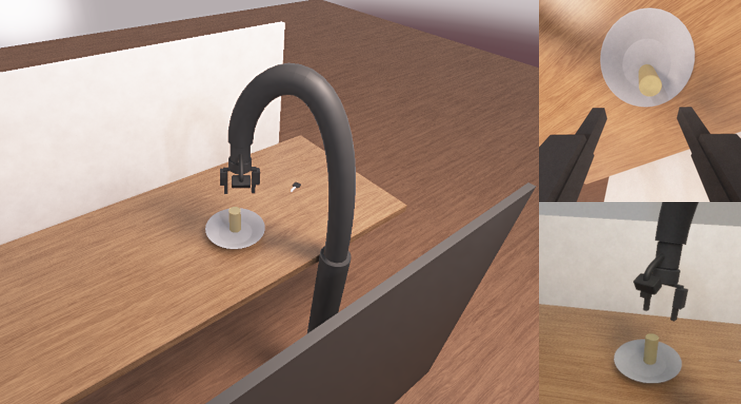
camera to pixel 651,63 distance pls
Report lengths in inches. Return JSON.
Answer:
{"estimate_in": 8.4}
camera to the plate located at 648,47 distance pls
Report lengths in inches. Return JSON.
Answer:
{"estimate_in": 7.8}
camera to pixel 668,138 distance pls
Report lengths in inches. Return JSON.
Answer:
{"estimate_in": 13.6}
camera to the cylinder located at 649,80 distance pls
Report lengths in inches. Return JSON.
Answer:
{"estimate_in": 6.0}
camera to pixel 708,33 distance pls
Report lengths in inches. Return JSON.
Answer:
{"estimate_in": 7.5}
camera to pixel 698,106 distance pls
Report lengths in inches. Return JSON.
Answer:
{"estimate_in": 11.0}
